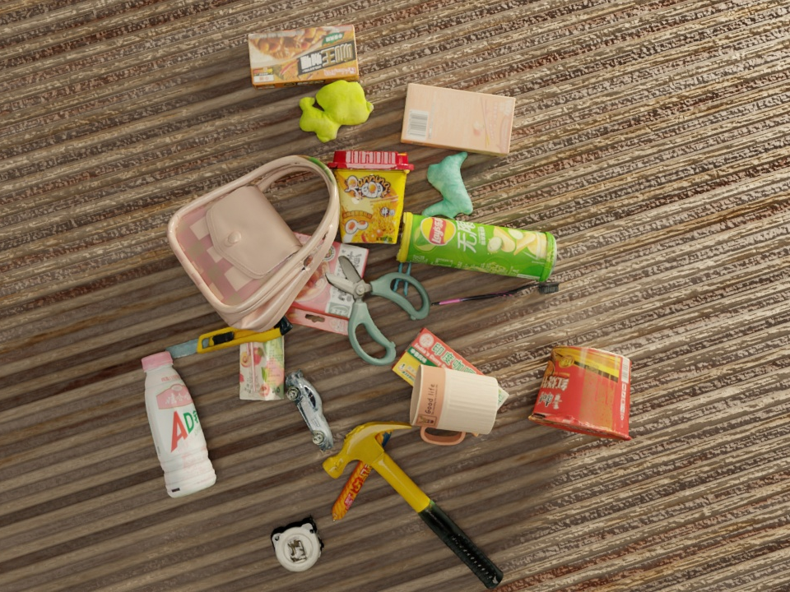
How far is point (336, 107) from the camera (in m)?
1.07
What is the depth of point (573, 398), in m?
0.99
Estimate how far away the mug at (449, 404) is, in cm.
103.1
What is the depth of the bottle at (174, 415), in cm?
104.8
